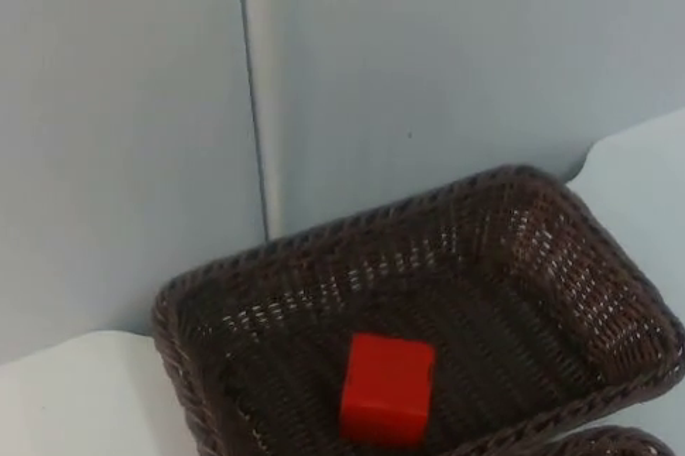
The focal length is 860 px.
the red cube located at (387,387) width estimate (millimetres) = 49
